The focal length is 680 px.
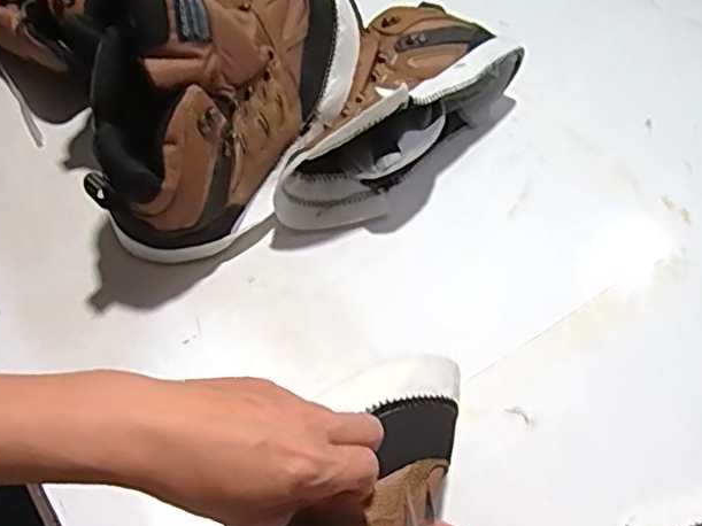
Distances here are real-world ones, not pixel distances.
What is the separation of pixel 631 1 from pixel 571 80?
0.220 meters

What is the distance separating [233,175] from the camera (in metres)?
0.503

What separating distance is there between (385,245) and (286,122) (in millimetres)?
130

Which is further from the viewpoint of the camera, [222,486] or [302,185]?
[302,185]

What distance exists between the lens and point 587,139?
69.7cm

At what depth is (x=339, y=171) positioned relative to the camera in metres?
0.585

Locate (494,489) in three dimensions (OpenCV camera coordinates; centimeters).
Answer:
(9.3, 14.9, 44.8)

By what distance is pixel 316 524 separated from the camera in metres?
0.337

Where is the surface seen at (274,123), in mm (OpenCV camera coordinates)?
(-63, -112, 550)

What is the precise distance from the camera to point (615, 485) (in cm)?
46.1

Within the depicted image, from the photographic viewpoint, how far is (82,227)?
20.92 inches

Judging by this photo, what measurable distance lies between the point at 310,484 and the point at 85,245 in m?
0.318

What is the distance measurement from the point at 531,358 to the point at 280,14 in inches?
13.16

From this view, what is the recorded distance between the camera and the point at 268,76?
1.751 ft

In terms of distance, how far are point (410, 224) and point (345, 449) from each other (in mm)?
303

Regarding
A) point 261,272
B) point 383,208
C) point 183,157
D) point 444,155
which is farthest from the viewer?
point 444,155

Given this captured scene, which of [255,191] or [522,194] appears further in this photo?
[522,194]

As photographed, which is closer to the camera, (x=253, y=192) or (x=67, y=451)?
(x=67, y=451)

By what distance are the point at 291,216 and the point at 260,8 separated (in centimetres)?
16.6

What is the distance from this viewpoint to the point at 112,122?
0.455 metres

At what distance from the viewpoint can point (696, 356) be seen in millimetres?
541

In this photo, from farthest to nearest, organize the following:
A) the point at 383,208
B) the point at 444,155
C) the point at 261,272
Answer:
1. the point at 444,155
2. the point at 383,208
3. the point at 261,272

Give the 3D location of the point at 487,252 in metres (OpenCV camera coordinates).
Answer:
(0.113, -0.008, 0.585)
